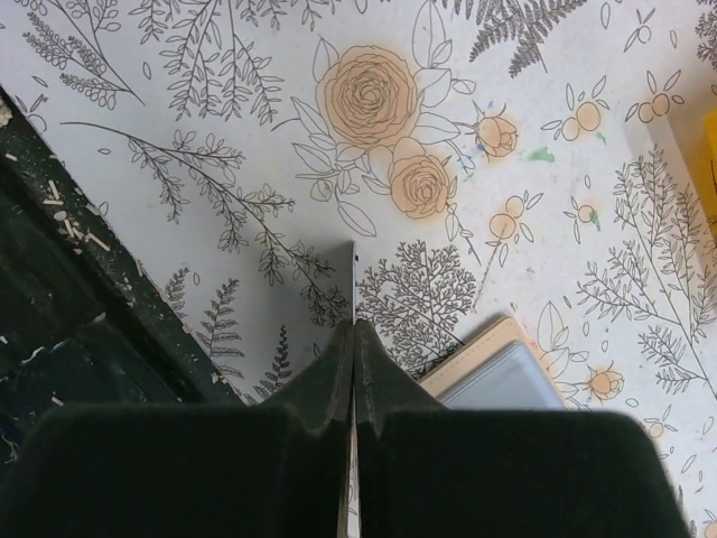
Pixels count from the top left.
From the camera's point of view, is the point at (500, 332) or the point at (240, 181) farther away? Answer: point at (500, 332)
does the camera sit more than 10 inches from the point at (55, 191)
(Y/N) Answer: N.
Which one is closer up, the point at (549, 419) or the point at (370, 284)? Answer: point at (549, 419)
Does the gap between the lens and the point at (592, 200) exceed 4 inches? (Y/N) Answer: Y.
